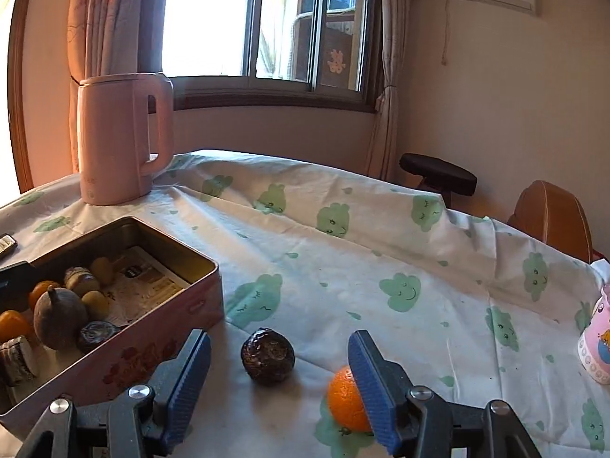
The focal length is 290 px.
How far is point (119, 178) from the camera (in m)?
0.399
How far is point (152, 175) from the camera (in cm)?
48.0
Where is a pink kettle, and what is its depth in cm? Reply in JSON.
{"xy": [119, 138], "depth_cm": 36.8}
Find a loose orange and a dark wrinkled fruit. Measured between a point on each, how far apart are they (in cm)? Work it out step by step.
Loose orange: at (345, 398), depth: about 14.7 cm
Dark wrinkled fruit: at (268, 355), depth: about 17.6 cm
Gap across the image: about 4.8 cm
Depth gap = 17.6 - 14.7 = 2.9 cm
Distance = sqrt(gap across the image^2 + depth gap^2) = sqrt(4.8^2 + 2.9^2) = 5.6 cm
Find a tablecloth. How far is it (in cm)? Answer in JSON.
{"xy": [321, 265], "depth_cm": 30.4}
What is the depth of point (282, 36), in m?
1.319
